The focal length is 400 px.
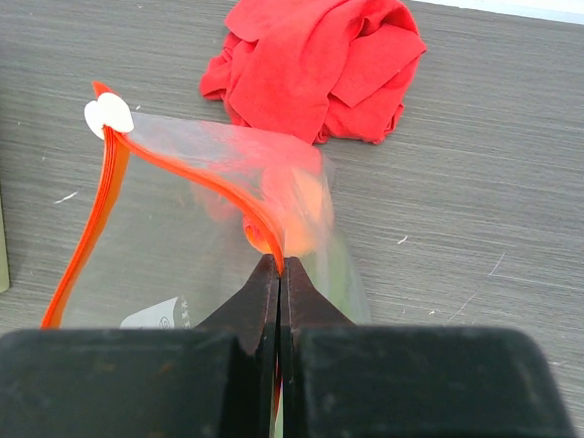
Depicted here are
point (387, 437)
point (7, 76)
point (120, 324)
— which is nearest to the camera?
point (387, 437)

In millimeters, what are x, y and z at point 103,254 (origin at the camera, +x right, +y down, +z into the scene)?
(-186, 35, 386)

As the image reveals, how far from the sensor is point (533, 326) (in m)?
0.36

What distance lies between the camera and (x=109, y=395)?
31 millimetres

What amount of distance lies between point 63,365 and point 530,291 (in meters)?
0.42

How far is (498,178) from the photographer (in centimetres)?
41.0

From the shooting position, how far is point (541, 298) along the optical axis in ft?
1.22

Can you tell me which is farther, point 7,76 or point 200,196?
point 7,76

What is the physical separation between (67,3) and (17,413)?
59.1 centimetres

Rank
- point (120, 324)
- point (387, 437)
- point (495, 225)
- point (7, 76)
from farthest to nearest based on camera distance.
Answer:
point (7, 76) > point (495, 225) > point (120, 324) > point (387, 437)

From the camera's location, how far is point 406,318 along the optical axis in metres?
0.36

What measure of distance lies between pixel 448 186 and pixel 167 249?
0.29 meters

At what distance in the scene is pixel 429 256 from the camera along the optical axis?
38.4cm

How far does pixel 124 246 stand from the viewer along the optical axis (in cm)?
38.8

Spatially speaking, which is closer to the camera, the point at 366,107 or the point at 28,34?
the point at 366,107

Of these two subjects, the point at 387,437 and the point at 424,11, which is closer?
the point at 387,437

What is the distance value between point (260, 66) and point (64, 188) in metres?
0.24

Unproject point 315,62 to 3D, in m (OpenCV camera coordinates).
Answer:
(0.021, -0.139, 0.350)

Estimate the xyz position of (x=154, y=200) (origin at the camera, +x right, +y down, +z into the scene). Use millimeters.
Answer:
(-140, -19, 400)

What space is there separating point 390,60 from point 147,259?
11.66 inches

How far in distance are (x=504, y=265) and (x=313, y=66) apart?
10.25 inches

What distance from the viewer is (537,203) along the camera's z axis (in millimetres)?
402

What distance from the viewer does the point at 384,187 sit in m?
0.41
